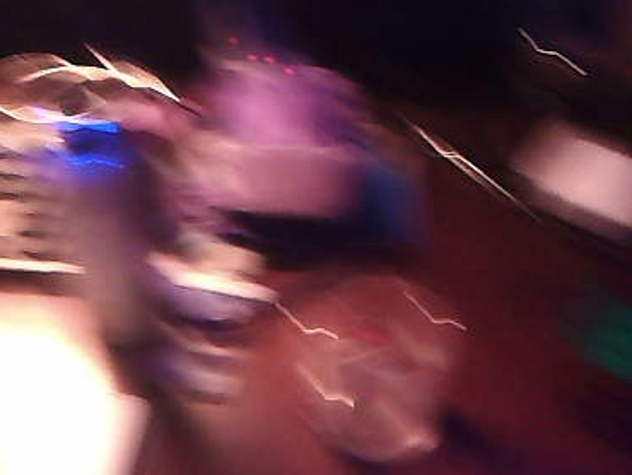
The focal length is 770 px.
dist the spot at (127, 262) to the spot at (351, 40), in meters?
0.411 meters.

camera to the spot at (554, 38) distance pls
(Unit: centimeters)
76.9 centimeters.

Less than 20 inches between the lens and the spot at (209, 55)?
No.

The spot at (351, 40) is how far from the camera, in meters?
0.812 meters.

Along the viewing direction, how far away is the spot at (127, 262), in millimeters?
507 millimeters.

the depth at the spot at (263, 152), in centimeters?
58.3 centimeters.

